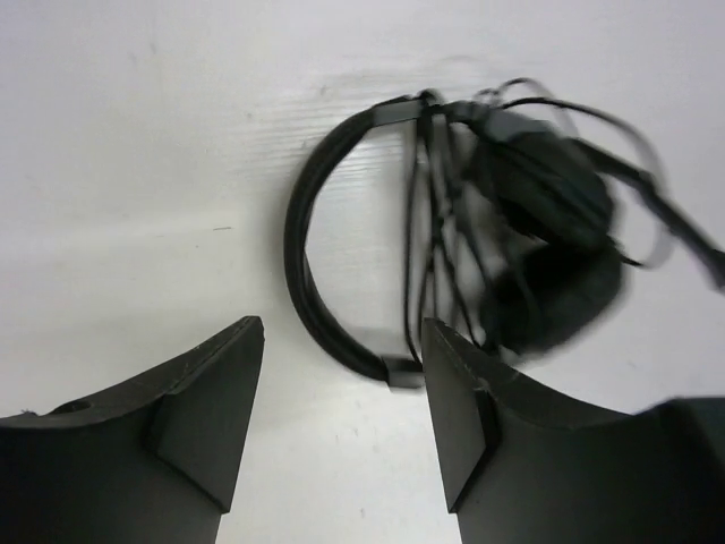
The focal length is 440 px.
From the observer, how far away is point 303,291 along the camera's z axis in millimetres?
244

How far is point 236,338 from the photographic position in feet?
0.386

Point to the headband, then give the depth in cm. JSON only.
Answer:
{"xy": [304, 261], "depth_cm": 24.5}

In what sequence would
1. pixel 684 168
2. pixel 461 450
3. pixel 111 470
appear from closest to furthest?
pixel 111 470, pixel 461 450, pixel 684 168

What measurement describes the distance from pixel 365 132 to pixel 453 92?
0.072 meters

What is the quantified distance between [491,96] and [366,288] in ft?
0.475

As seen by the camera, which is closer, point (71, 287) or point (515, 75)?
point (71, 287)

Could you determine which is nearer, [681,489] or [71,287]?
[681,489]

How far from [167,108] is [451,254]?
0.187 meters

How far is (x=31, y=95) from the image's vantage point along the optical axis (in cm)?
22.2

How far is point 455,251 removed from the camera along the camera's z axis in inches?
11.33

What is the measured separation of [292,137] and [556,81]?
0.177 metres

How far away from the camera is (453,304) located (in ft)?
0.969

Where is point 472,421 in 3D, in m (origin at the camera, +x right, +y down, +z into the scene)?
(0.021, 0.028, 0.086)

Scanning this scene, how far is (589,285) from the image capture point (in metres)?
0.240

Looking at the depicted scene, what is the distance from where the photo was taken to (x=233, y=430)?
0.115 metres

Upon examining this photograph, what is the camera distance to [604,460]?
4.6 cm

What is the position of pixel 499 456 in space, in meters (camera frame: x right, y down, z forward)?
(0.022, 0.029, 0.072)
